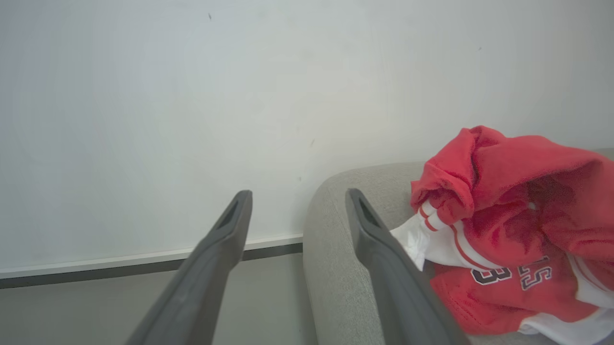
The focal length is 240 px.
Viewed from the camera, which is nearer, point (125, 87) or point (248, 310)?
point (125, 87)

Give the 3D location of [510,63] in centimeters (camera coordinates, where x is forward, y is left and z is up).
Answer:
(49.2, -45.5, 24.0)

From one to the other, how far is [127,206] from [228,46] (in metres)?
0.419

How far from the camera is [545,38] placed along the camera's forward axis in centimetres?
47.5

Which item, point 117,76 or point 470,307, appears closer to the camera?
point 470,307

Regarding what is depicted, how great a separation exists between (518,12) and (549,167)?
1.741 feet

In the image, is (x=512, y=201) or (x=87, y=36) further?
(x=87, y=36)

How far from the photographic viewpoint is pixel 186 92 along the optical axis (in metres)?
0.426

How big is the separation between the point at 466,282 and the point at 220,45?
46.5cm

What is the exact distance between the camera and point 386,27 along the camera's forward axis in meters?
0.427

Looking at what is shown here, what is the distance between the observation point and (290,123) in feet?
1.608

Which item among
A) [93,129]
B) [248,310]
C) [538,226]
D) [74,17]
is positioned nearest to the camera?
[538,226]

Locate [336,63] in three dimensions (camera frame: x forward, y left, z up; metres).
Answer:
(0.446, -0.061, 0.208)

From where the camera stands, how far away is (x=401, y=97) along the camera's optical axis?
50.1 centimetres

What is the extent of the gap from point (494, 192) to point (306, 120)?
1.245 feet

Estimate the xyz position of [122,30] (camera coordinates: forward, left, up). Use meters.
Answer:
(0.363, 0.293, 0.228)

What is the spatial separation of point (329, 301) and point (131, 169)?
0.466 metres

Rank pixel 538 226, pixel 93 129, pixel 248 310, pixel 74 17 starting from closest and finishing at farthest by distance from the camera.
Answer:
pixel 538 226 < pixel 74 17 < pixel 93 129 < pixel 248 310

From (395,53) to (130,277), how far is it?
843 mm

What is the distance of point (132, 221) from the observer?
54.5 cm

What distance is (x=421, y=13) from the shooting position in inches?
16.69

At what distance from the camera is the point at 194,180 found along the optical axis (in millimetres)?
518

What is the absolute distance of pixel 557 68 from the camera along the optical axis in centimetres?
51.3
